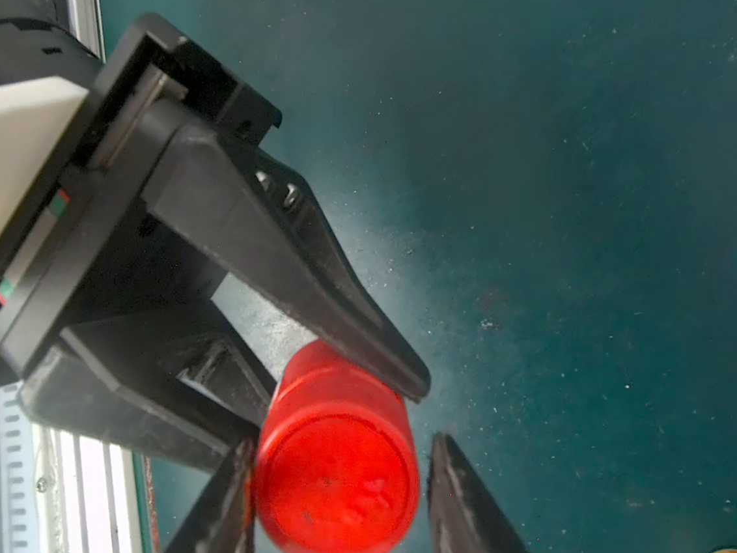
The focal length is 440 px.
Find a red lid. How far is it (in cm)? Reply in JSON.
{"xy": [335, 490], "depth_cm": 8.2}
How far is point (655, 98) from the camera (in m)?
0.237
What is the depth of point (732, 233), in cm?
21.9
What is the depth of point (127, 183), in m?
0.103
